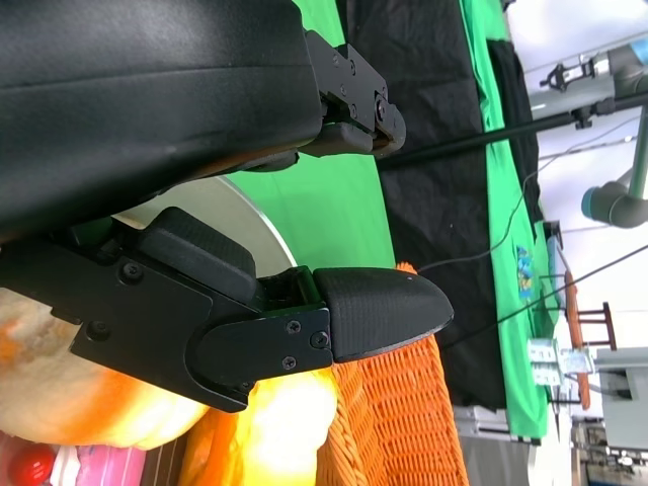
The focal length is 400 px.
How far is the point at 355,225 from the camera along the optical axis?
469 millimetres

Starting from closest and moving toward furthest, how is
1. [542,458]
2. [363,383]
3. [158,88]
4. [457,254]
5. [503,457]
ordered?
[158,88] < [363,383] < [457,254] < [542,458] < [503,457]

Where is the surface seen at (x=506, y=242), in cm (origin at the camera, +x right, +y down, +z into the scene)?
(37.9, -0.3, 85.0)

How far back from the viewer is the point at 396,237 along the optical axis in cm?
93.0

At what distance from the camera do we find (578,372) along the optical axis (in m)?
0.86

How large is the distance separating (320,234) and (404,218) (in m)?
0.54

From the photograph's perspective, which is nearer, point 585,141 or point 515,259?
point 515,259

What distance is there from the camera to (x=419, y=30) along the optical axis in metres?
0.76

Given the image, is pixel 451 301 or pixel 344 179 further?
pixel 451 301

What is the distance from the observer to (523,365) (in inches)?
33.93

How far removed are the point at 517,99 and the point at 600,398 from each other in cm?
94.2

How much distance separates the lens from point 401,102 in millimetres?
849

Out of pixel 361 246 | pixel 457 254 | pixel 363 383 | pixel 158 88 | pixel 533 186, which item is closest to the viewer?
pixel 158 88

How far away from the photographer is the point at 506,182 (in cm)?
88.9

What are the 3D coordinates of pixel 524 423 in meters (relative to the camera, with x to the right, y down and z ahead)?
(0.430, 0.397, 0.866)

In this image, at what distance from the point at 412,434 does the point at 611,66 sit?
1246mm

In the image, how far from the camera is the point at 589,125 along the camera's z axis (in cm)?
67.0

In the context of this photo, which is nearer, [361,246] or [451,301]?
[361,246]

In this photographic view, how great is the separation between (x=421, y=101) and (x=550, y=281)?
0.83m

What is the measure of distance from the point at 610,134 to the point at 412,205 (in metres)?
1.20

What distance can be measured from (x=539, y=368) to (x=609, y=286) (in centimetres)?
120.2

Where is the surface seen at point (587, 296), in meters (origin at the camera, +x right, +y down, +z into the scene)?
(1.208, 0.245, 1.840)

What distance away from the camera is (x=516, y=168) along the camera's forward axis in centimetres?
101.2
